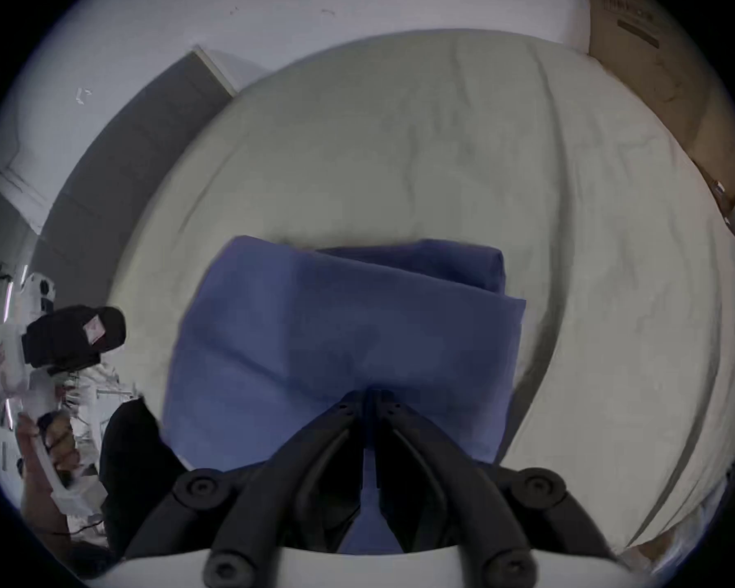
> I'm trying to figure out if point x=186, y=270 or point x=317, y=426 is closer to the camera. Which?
point x=317, y=426
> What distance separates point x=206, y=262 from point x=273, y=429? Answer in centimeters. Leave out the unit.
21
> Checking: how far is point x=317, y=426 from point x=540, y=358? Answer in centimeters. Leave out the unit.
12
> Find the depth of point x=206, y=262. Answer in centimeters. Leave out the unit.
23
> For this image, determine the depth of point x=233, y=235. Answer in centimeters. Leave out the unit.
22
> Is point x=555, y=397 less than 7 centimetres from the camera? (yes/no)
No.
